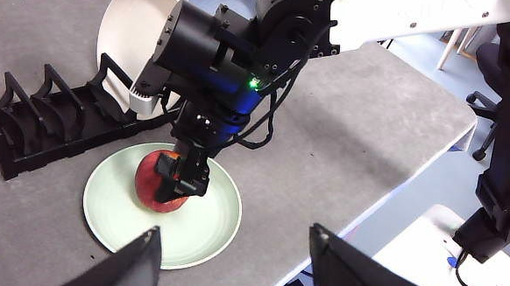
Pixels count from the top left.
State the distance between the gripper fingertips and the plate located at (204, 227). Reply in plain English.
Measured from the fingertips, the plate located at (204, 227) is 39.2 cm away.

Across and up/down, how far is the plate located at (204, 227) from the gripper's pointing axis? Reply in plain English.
To center the plate located at (204, 227) on the tool axis, the gripper moves 4.1 cm to the left and 19.5 cm down.

